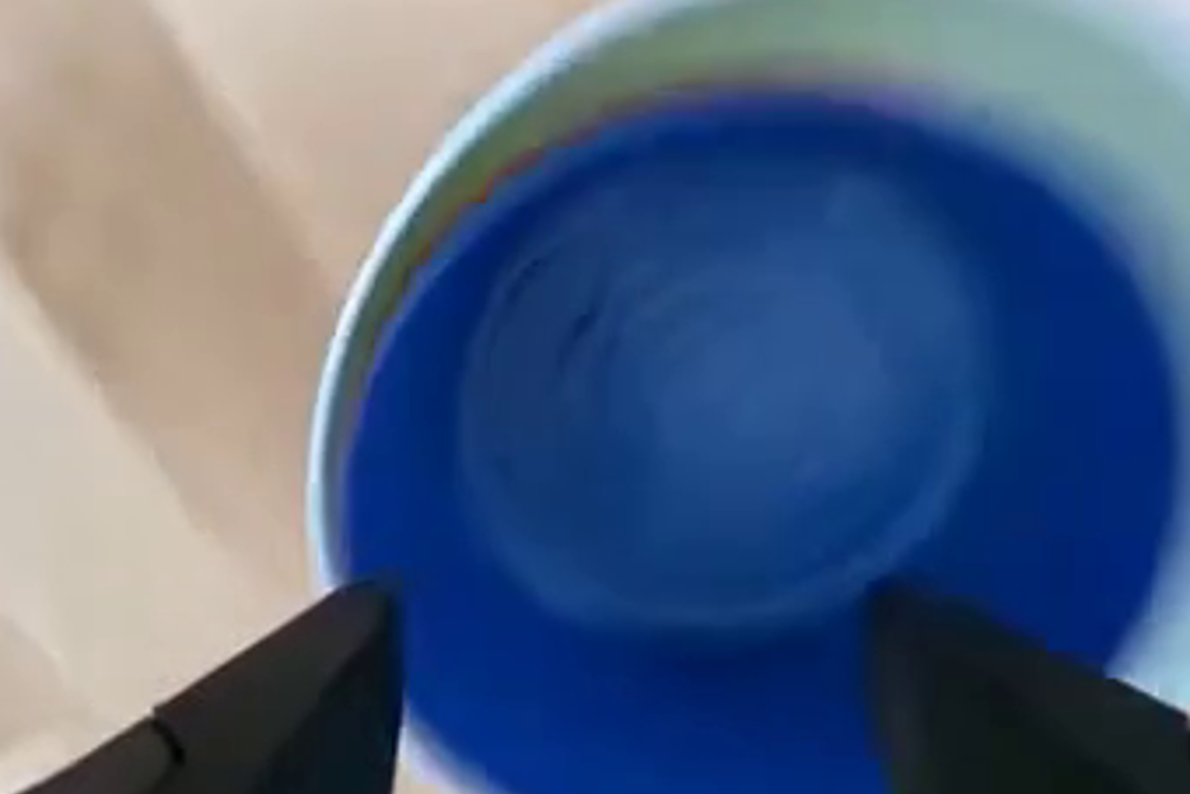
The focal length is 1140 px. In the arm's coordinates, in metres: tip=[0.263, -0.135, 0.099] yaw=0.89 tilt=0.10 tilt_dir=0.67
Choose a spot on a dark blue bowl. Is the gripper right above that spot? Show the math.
Dark blue bowl: pixel (771, 459)
Where the gripper would land: (545, 335)
Error right in the image ≈ 0.044 m
Error up in the image ≈ -0.027 m
Image right, in the arm's axes = (cos(yaw), sin(yaw)) = (cos(0.89), sin(0.89)) = (0.629, 0.777)
Image up, in the arm's axes = (-sin(yaw), cos(yaw)) = (-0.777, 0.629)
Move = error right × image right + error up × image up = 0.044 × (0.629, 0.777) + (-0.027) × (-0.777, 0.629) = (0.049, 0.017) m
New position = tip + move = (0.263, -0.135) + (0.049, 0.017) = (0.312, -0.118) m
Length of the move = √(0.049² + 0.017²) = 0.052 m
Lined up (within 0.02 m)? 0.052 ≥ 0.02, so no
